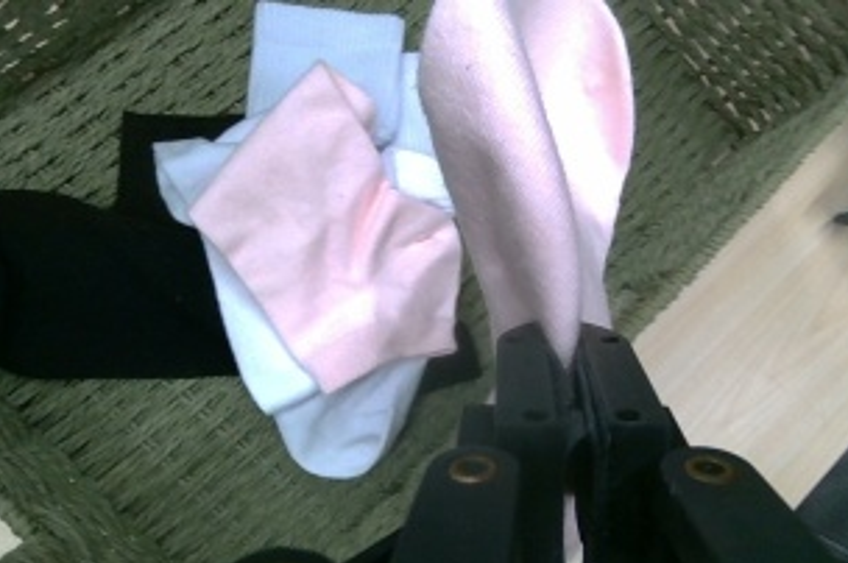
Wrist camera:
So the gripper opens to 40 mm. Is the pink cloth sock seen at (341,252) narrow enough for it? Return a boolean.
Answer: false
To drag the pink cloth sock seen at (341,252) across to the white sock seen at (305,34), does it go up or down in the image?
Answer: up
